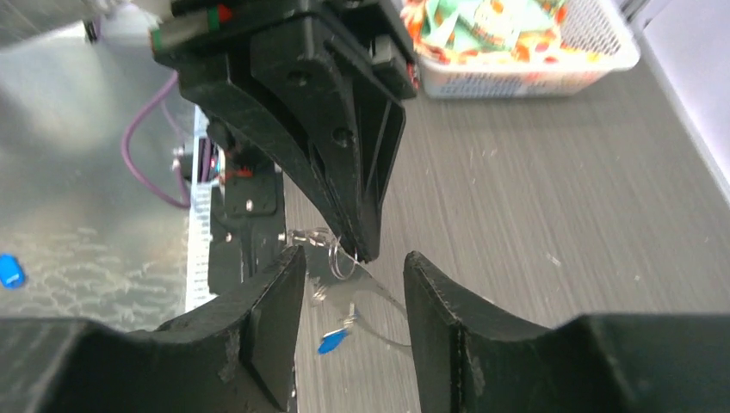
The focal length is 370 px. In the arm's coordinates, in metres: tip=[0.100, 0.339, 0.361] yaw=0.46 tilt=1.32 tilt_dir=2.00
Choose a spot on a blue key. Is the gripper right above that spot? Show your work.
Blue key: at (333, 339)
Spot straight below the gripper: (328, 345)
Error right in the picture ≈ 0.006 m
Error up in the picture ≈ 0.008 m
Picture right, in the arm's axes = (cos(yaw), sin(yaw)) = (cos(0.46), sin(0.46)) = (0.896, 0.444)
Picture up, in the arm's axes = (-sin(yaw), cos(yaw)) = (-0.444, 0.896)
Move = error right × picture right + error up × picture up = 0.006 × (0.896, 0.444) + 0.008 × (-0.444, 0.896) = (0.002, 0.010) m
Target = tip + move = (0.100, 0.339) + (0.002, 0.010) = (0.102, 0.349) m
Distance to move = √(0.002² + 0.010²) = 0.010 m
Lined up (within 0.02 m)? 0.010 < 0.02, so yes
